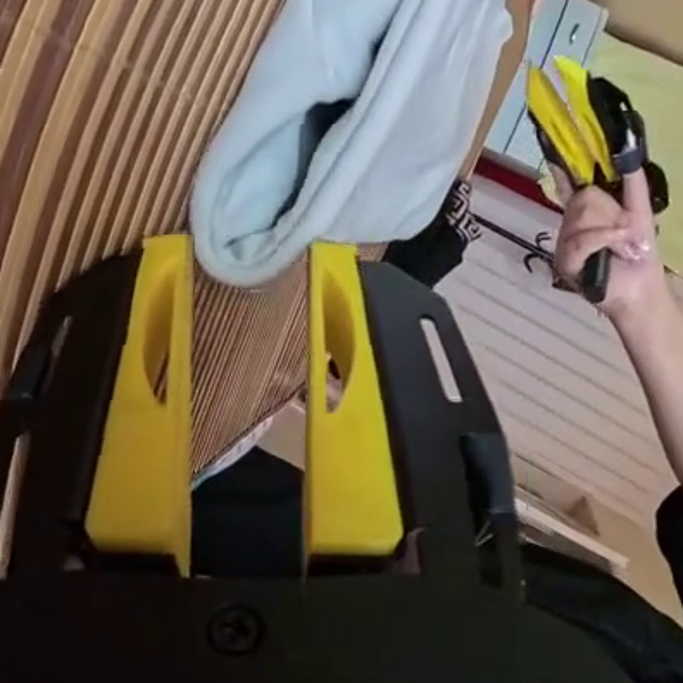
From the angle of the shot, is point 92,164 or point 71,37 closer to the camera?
point 71,37

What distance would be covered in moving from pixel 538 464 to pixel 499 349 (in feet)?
2.278

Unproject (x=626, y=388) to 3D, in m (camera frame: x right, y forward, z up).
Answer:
(1.466, 2.321, -0.287)

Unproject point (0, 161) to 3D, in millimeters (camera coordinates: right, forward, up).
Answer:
(-64, 72, 32)

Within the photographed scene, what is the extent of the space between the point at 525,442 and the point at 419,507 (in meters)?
2.690

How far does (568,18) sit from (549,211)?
849mm

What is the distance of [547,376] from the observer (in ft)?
7.888

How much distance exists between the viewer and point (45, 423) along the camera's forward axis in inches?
2.84

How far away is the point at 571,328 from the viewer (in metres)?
2.300

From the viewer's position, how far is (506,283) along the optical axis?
231.4 centimetres

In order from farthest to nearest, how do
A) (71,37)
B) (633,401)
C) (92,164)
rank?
(633,401), (92,164), (71,37)

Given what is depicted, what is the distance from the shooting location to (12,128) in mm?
71

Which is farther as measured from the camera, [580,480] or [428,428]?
[580,480]

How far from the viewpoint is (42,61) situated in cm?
6.7

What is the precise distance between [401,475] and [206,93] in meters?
0.109

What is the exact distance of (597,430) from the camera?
241.7 cm

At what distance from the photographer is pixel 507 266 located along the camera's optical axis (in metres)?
2.285

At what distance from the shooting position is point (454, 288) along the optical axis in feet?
7.811

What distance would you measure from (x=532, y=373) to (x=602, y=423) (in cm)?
49.2

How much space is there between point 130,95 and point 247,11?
4.8 cm

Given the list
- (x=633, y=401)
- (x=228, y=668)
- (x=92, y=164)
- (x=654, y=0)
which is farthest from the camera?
(x=633, y=401)

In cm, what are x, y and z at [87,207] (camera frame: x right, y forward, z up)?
(-6.0, 10.2, 3.1)

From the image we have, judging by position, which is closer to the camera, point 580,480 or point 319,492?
point 319,492
